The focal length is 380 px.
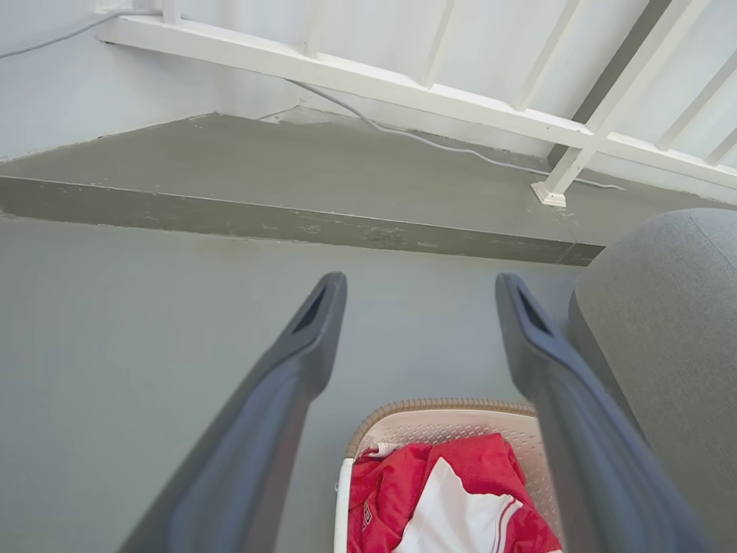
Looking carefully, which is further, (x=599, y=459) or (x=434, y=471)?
(x=434, y=471)

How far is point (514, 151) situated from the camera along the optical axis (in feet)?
3.130

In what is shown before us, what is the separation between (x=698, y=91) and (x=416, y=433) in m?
1.051

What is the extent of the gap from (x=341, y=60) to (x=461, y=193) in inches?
13.65

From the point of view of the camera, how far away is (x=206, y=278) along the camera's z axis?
587mm

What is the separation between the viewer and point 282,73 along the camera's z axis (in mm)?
573

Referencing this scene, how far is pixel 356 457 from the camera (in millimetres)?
356

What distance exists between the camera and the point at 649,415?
0.458 metres

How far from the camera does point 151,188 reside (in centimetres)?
57.1

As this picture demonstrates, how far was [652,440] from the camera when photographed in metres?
0.452

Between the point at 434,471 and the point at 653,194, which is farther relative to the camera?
the point at 653,194

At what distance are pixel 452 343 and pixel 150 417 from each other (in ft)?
1.393

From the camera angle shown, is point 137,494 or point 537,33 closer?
point 137,494

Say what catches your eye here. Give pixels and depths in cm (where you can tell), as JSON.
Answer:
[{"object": "white railing", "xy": [454, 95], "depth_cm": 62.8}, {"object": "low concrete step", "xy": [262, 219], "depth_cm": 62.7}, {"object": "thin cable", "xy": [418, 138]}, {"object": "laundry basket", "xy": [447, 403]}]

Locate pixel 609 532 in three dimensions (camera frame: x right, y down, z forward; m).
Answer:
(0.033, 0.036, 0.048)

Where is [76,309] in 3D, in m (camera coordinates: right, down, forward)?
(-0.375, 0.043, 0.512)

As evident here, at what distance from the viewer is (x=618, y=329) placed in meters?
0.510

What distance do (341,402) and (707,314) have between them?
0.473 m
